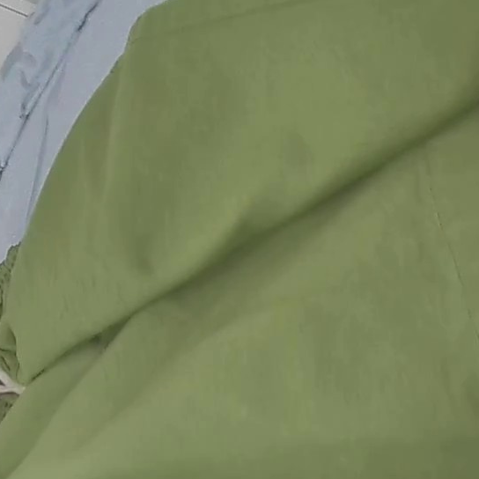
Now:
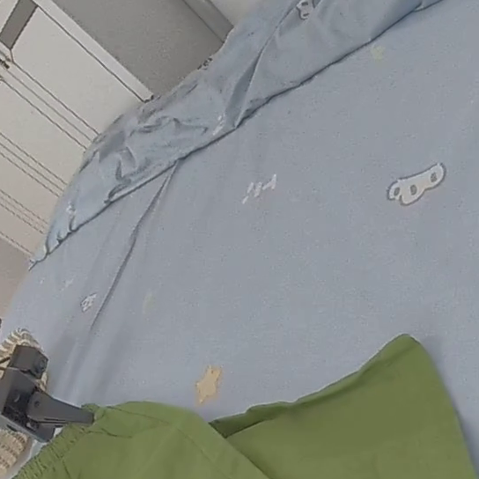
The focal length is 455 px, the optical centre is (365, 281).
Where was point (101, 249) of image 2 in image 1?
[25, 157]
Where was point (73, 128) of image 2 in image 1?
out of view
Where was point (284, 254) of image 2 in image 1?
hidden
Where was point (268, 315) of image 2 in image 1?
hidden
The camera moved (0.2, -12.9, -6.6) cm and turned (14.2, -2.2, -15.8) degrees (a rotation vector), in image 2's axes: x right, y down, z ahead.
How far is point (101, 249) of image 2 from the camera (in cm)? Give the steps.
Match in image 1: (25, 157)
Lens distortion: too large to triangulate
Depth by eye ≈ 79.0 cm
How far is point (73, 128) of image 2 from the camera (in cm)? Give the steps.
Match in image 1: out of view, so can't triangulate
Depth by eye ≈ 144.3 cm
